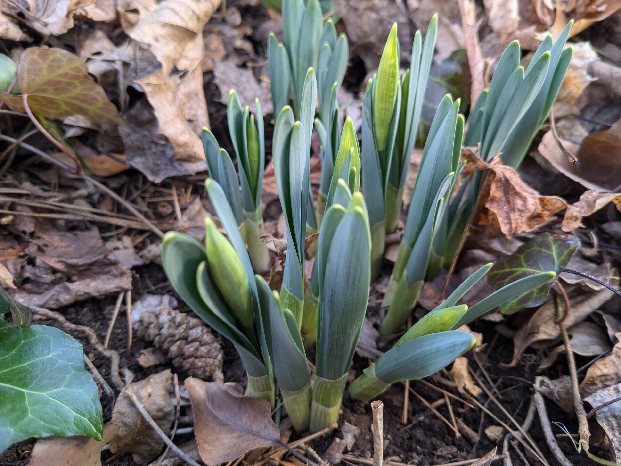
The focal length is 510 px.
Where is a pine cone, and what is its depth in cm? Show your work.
Location: (178, 336)
Opposite edges: (138, 301), (222, 376)
Size in pixels = sqrt((222 - 138)**2 + (376 - 301)**2) = 113 px
Physical size ~ 5.3 cm
Depth = focal length * physical size / size in pixels = 510 * 5.3 / 113 = 23.9 cm
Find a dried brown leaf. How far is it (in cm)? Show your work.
Location: (546, 325)
Opposite edges: (513, 346), (611, 291)
Size in pixels = sqrt((611 - 513)**2 + (346 - 291)**2) = 112 px
Physical size ~ 5.5 cm
Depth = focal length * physical size / size in pixels = 510 * 5.5 / 112 = 25.0 cm
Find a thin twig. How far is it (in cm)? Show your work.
Location: (574, 381)
Opposite edges: (555, 294), (587, 450)
Size in pixels = sqrt((587 - 555)**2 + (450 - 294)**2) = 159 px
Physical size ~ 6.9 cm
Depth = focal length * physical size / size in pixels = 510 * 6.9 / 159 = 22.1 cm
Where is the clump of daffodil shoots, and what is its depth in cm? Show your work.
Location: (392, 131)
Opposite edges: (373, 278), (435, 15)
Size in pixels = sqrt((435 - 373)**2 + (278 - 15)**2) = 270 px
Physical size ~ 12.0 cm
Depth = focal length * physical size / size in pixels = 510 * 12.0 / 270 = 22.7 cm
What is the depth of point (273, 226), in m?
0.316
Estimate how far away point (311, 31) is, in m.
0.273
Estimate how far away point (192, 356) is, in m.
0.236
